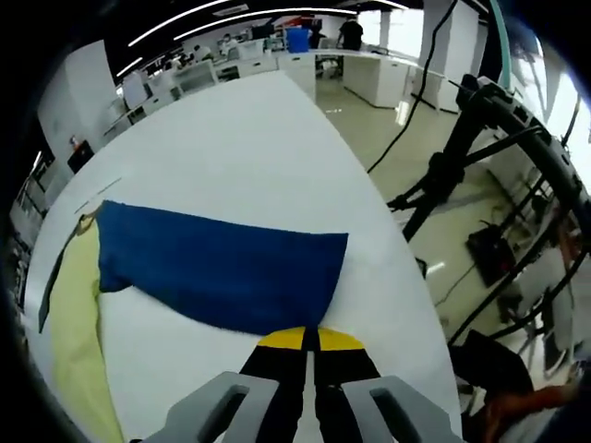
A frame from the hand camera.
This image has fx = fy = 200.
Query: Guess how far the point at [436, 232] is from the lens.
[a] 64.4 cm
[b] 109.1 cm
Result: [b]
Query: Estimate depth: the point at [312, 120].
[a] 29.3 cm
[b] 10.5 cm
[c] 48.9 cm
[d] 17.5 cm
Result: [a]
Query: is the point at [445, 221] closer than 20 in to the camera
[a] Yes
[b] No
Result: [b]
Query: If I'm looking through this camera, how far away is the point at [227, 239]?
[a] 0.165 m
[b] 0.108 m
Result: [a]
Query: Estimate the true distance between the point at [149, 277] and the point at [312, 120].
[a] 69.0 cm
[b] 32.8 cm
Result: [b]
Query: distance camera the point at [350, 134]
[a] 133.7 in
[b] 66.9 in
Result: [b]
